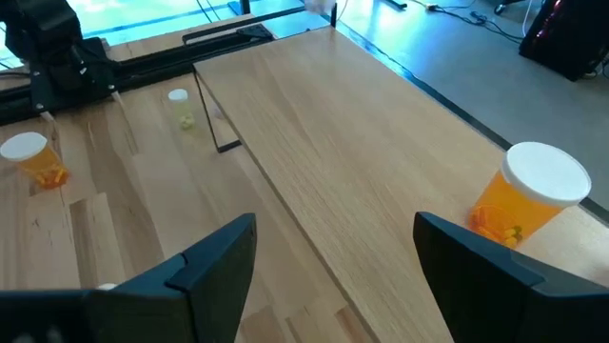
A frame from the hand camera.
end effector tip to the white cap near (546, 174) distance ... 0.141 m
